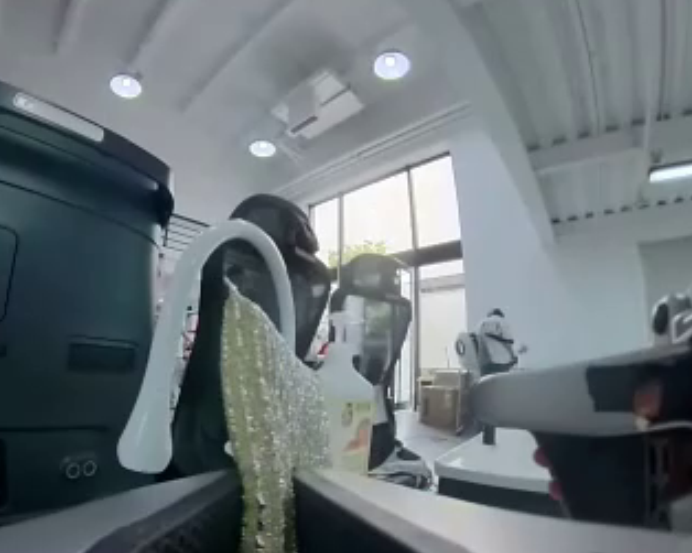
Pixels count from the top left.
<question>Now determine: the scrubber at (267,468) or pixel (516,272), which is farther from the camera?</question>
<answer>Pixel (516,272) is the more distant one.</answer>
<question>I'd like the distance from the camera to pixel (377,236).</question>
<answer>Roughly 625 centimetres from the viewpoint.</answer>
<question>What's the additional depth of pixel (314,135) compared with pixel (212,89)?</question>
<answer>I'd say 111 centimetres.</answer>
<question>How much distance separates the camera from pixel (190,23)?</question>
<answer>It's about 381 centimetres away.</answer>
<question>Quick check: how far is the scrubber at (267,468) from pixel (212,89)?</question>
<answer>Approximately 629 centimetres.</answer>
<question>From the camera's viewpoint, is pixel (499,78) closer in than pixel (437,388)?</question>
<answer>Yes.</answer>
<question>Between pixel (437,388) and pixel (377,236), how far is it?</question>
<answer>Best guess: 312 centimetres.</answer>
<question>From pixel (190,23), how far is pixel (516,272)?</question>
<answer>Around 558 centimetres.</answer>
